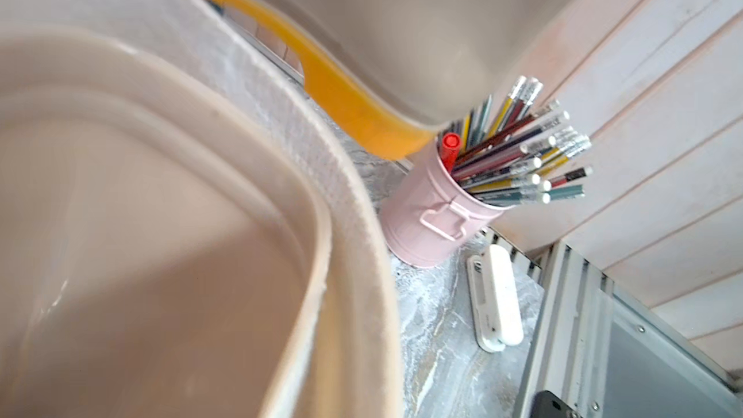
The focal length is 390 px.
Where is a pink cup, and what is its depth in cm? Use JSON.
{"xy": [432, 216], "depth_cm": 35.8}
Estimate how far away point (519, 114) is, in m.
0.350
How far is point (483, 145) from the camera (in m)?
0.347
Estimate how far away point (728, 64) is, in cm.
34.8
